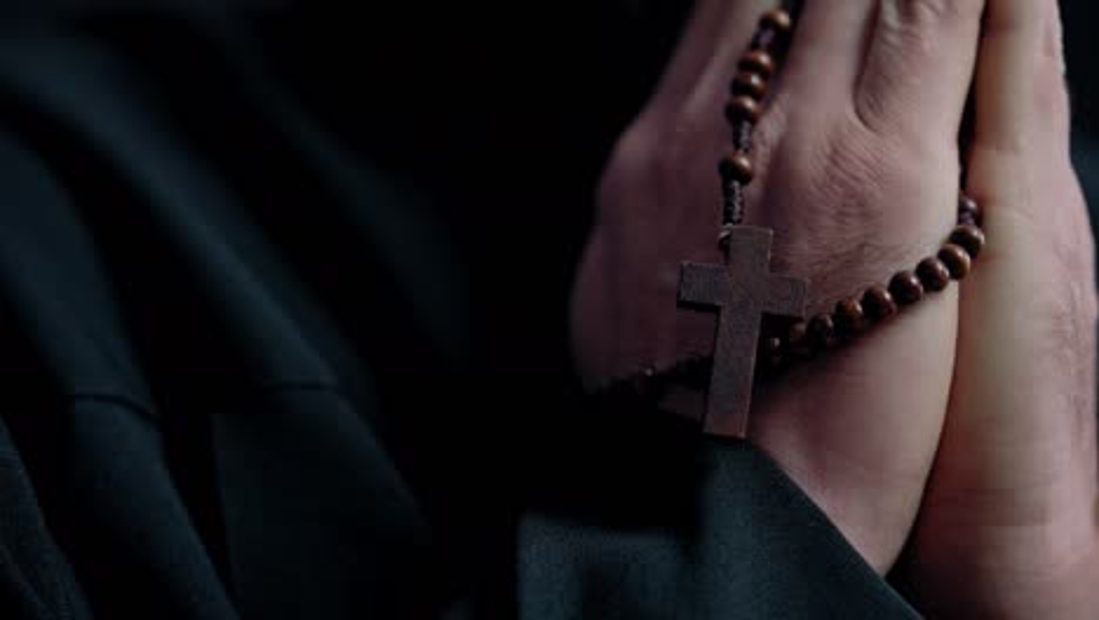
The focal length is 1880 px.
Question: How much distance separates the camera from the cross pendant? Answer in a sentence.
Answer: The cross pendant sits 39.8 centimetres from the camera.

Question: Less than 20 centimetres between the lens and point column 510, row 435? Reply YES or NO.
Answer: NO.

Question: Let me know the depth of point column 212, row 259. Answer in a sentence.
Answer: From where the picture was taken, point column 212, row 259 is about 44.6 centimetres away.

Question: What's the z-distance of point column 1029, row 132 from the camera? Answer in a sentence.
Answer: The photo places point column 1029, row 132 at a depth of 41.3 centimetres.

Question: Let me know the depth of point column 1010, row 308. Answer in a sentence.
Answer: The distance from the camera to point column 1010, row 308 is 40.6 centimetres.

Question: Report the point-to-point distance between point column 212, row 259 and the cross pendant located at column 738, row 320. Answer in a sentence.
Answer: The actual distance between point column 212, row 259 and the cross pendant located at column 738, row 320 is close to 13.0 centimetres.

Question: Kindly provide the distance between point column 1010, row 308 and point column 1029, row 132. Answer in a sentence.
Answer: The actual distance between point column 1010, row 308 and point column 1029, row 132 is close to 4.0 centimetres.

